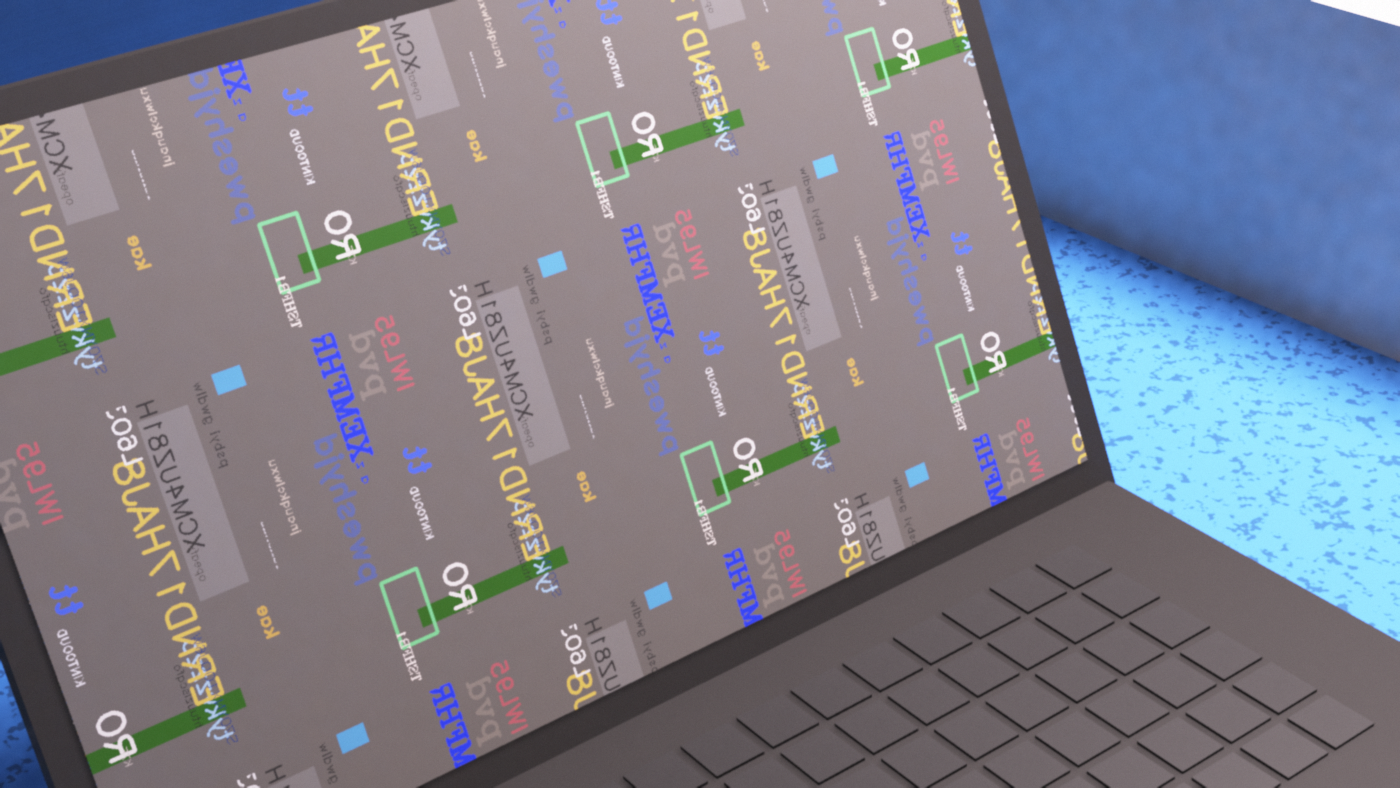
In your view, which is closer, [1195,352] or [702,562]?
[702,562]

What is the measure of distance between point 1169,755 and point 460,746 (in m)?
0.186

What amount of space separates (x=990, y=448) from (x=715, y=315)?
106 mm

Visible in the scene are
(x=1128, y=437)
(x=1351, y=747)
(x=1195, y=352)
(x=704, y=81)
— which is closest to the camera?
(x=1351, y=747)

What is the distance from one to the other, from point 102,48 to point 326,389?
0.750ft

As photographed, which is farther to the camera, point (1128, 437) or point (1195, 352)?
point (1195, 352)

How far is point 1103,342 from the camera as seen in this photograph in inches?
30.91

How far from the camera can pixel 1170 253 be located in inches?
32.75

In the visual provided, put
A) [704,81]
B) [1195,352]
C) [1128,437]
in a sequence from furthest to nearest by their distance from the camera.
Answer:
[1195,352]
[1128,437]
[704,81]

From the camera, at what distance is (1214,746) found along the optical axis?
56.7 cm

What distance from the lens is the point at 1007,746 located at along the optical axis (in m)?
0.572

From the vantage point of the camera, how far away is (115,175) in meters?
0.516

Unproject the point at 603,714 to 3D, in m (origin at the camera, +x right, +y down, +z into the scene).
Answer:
(-0.026, 0.087, 0.583)

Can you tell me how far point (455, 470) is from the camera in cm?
56.1

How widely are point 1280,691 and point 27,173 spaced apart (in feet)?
1.160

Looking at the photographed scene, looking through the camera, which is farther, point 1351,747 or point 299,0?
point 299,0

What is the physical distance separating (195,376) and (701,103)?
0.167 meters

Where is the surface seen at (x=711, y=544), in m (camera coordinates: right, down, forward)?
(0.003, 0.042, 0.602)

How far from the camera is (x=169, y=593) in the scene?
0.519 meters

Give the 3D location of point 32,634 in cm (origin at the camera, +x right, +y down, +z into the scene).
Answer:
(-15.7, 5.6, 50.2)

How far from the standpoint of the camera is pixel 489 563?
0.565 metres

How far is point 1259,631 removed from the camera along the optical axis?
2.006 ft

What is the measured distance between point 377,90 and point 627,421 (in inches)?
4.44
